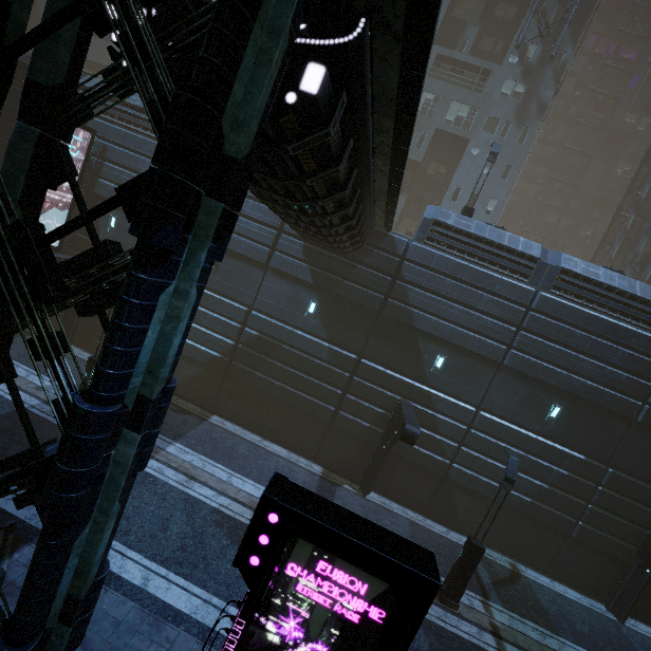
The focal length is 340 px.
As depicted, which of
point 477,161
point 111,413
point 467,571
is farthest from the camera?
point 477,161

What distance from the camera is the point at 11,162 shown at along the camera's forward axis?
417 centimetres

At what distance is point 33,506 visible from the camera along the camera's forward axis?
30.1ft

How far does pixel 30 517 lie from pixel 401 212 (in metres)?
32.4

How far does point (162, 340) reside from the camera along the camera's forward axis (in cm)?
403

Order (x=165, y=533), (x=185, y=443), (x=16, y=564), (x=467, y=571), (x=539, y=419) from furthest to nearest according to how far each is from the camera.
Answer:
1. (x=539, y=419)
2. (x=185, y=443)
3. (x=467, y=571)
4. (x=165, y=533)
5. (x=16, y=564)

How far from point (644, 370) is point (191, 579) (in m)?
18.8

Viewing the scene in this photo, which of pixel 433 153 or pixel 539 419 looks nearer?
pixel 539 419

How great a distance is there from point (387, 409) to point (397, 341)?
10.9 ft

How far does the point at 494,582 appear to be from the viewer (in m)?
13.9

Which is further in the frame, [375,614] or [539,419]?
[539,419]

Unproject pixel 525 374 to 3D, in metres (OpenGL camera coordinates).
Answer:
(9.07, -2.23, -15.39)

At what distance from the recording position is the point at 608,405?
14930mm

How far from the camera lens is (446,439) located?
1613 cm

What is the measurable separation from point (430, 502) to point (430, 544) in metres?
2.33

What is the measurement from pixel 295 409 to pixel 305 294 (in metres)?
5.89

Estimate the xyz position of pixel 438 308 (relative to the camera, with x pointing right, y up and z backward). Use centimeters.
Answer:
(521, 80, -1571)

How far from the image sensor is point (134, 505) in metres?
10.5

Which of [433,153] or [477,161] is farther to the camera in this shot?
[433,153]

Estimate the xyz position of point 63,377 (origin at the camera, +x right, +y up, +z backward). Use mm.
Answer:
(-2680, -537, -3441)

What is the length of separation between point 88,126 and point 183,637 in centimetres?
2225

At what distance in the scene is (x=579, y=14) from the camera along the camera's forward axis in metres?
26.5

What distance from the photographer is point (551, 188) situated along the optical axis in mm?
49903
